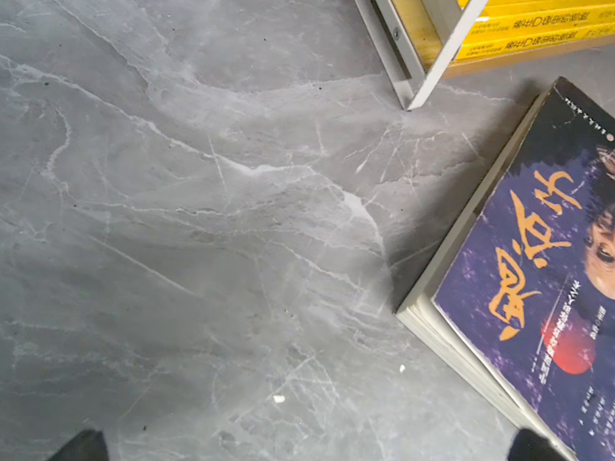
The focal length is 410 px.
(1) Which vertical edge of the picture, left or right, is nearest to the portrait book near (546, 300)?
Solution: right
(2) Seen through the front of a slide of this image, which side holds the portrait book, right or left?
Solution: right
